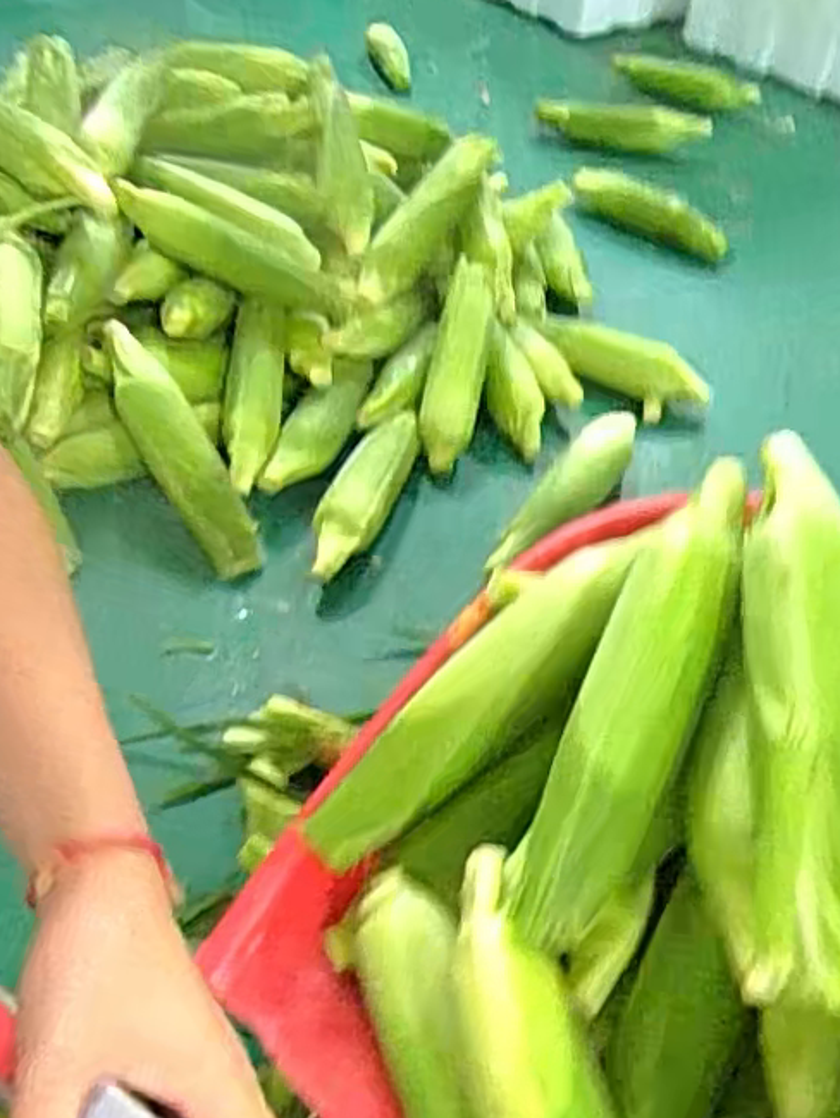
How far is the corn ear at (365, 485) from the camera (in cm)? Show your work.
Edge pixels: (414, 412), (314, 578)
Real size ≈ 17.7 cm
Size in the image = √((414 - 314)² + (578 - 412)²) = 194 px
Focal length ≈ 990 px
Depth = focal length · real size / size in the image = 990 · 17.7 / 194 = 90.3 cm
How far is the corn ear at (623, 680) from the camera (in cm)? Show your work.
Edge pixels: (739, 460), (538, 950)
Real size ≈ 24.6 cm
Size in the image = √((739 - 538)² + (950 - 460)²) = 530 px
Depth = focal length · real size / size in the image = 990 · 24.6 / 530 = 46.0 cm
